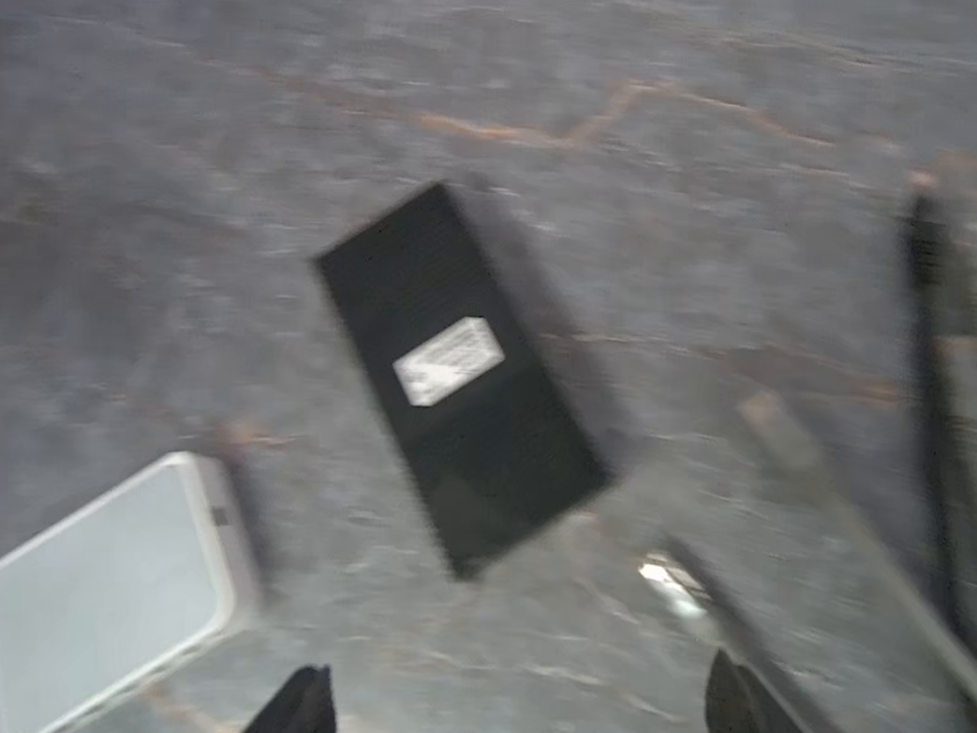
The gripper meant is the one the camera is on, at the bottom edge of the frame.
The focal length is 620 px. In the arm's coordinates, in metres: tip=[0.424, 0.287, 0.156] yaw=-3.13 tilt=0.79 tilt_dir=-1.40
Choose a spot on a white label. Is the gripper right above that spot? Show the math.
White label: pixel (458, 353)
Spot straight below the gripper: (572, 616)
Error right in the image ≈ -0.041 m
Error up in the image ≈ 0.091 m
Image right, in the arm's axes = (cos(yaw), sin(yaw)) = (cos(-3.13), sin(-3.13)) = (-1.000, -0.012)
Image up, in the arm's axes = (-sin(yaw), cos(yaw)) = (0.012, -1.000)
Move = error right * image right + error up * image up = -0.041 * (-1.000, -0.012) + 0.091 * (0.012, -1.000) = (0.042, -0.091) m
New position = tip + move = (0.424, 0.287) + (0.042, -0.091) = (0.466, 0.196) m
Distance to move = sqrt(0.042^2 + (-0.091)^2) = 0.100 m
Lined up (within 0.02 m)? 0.100 >= 0.02, so no
